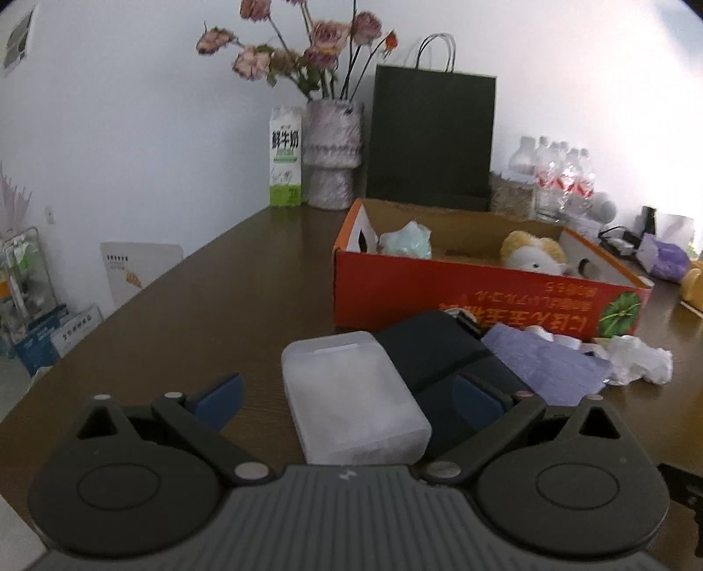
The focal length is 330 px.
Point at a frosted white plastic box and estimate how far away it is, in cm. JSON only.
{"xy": [355, 413], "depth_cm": 15.8}
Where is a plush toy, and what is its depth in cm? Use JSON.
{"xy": [526, 252], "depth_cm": 36.2}
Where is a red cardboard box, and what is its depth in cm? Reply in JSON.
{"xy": [379, 290], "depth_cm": 26.7}
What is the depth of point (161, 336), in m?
0.269
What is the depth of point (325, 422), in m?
0.152
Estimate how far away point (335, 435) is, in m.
0.146
